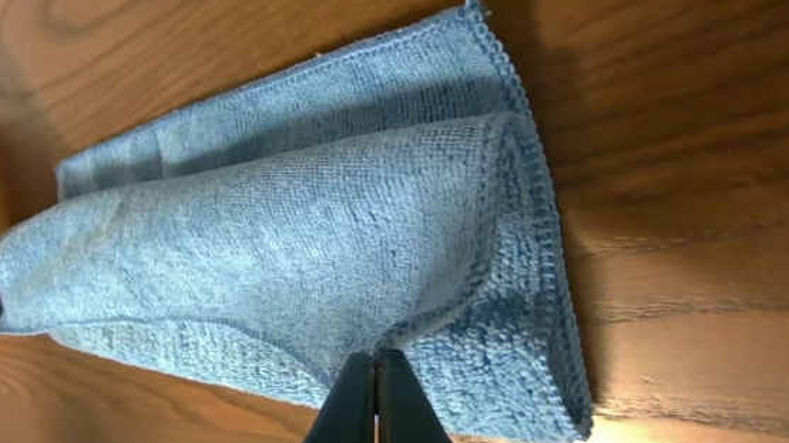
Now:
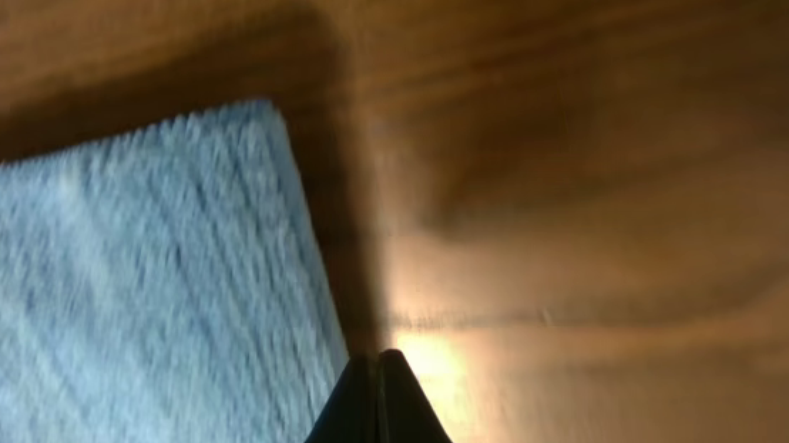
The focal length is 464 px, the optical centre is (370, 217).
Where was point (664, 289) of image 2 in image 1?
out of view
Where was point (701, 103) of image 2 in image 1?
out of view
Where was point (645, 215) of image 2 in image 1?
out of view
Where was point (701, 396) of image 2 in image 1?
out of view
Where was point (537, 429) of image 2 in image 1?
out of view
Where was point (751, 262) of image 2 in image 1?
out of view
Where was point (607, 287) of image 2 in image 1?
out of view
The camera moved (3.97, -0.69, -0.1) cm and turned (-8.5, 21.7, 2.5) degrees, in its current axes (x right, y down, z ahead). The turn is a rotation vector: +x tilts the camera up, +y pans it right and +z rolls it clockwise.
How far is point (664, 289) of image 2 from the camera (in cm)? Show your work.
Same point in image 1: out of view, so can't triangulate
Estimated depth ≈ 10.9 cm
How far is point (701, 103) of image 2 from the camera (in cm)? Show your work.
Same point in image 1: out of view, so can't triangulate
Estimated depth ≈ 9.6 cm
